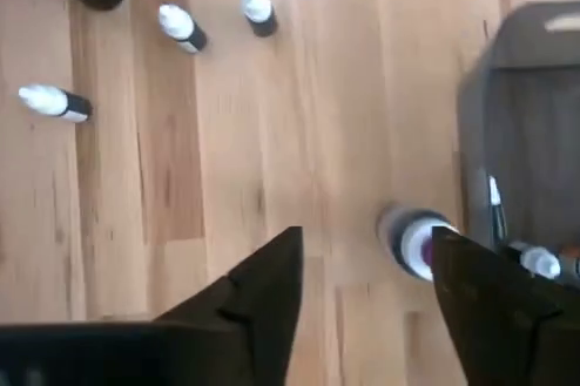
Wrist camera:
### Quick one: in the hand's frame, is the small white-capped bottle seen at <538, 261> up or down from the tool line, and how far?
down by 0.069 m

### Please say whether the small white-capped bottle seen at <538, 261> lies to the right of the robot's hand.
yes

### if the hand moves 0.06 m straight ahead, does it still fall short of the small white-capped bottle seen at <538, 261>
yes

